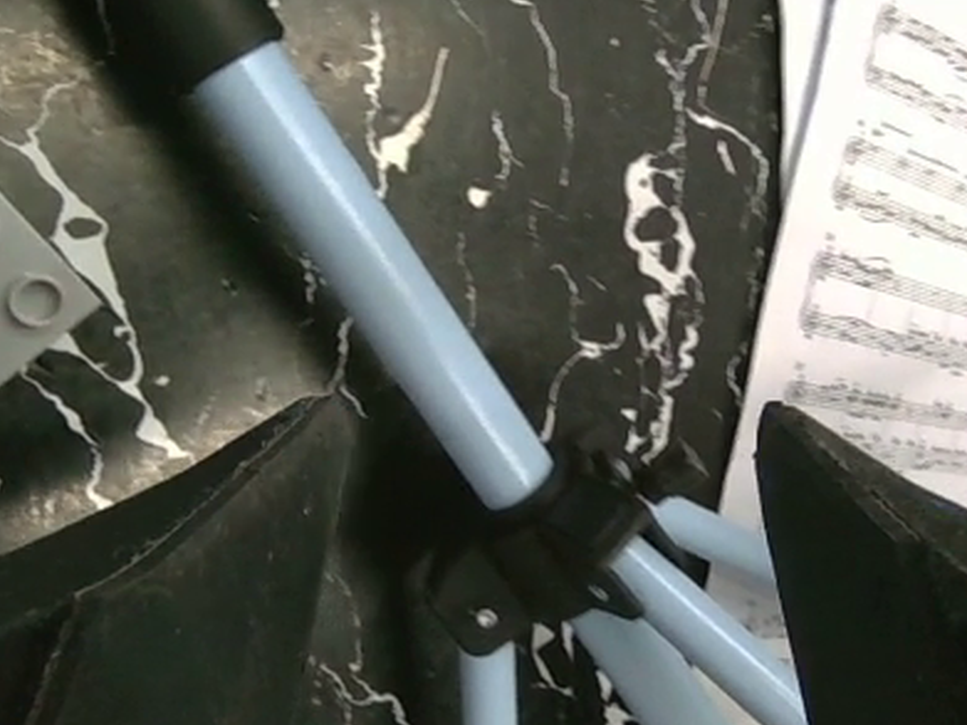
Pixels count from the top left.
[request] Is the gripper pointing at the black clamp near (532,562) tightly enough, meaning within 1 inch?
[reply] no
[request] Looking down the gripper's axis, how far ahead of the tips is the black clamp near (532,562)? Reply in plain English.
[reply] Projected onto the approach axis, the distance from the fingertips to the black clamp near (532,562) comes to 0.5 inches.
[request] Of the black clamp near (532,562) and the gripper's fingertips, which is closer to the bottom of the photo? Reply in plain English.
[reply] The black clamp near (532,562) is closer to the bottom edge than the gripper's fingertips.
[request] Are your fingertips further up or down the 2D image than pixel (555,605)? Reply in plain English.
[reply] In the 2D image, the fingertips appear further up.
